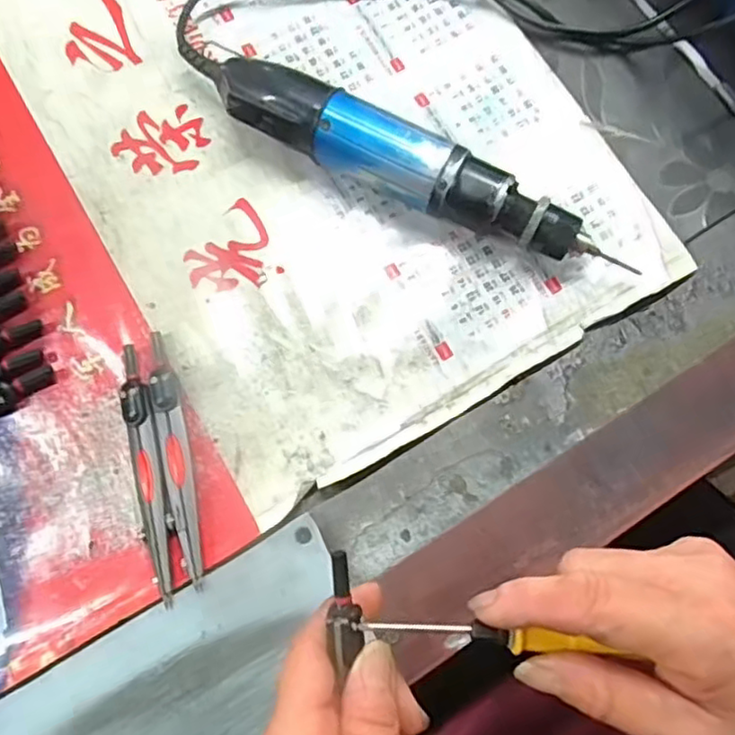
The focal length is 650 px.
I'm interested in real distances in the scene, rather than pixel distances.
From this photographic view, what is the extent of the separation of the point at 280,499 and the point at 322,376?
0.068m

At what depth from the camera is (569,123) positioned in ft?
1.243

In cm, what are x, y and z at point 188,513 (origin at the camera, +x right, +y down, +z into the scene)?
(-8.9, 7.3, 32.3)

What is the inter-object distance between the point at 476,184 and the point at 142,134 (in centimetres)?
19.8

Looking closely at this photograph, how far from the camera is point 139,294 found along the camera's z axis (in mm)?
356

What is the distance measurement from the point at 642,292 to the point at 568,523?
12.9cm

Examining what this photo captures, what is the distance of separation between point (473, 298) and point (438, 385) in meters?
0.053

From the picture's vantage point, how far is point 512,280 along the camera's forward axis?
357mm

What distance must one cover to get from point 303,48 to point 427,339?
195mm

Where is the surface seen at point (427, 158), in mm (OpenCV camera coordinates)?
(31, -107, 332)

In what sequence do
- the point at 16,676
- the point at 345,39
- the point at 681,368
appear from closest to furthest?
the point at 16,676
the point at 681,368
the point at 345,39

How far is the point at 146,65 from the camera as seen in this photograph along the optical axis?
0.388 meters

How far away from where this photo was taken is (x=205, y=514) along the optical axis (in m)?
0.327

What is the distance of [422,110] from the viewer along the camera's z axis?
0.382 meters

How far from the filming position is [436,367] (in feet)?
1.134

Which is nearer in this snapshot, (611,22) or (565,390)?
(565,390)

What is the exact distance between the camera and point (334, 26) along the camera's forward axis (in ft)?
1.290

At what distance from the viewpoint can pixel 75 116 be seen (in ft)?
1.245

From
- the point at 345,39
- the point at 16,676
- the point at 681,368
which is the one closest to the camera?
the point at 16,676

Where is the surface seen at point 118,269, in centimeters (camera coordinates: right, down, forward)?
(-13.8, -5.5, 35.9)

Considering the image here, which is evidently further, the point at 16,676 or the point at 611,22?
the point at 611,22

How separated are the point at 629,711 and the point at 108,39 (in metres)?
0.434

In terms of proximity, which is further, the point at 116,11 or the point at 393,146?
the point at 116,11
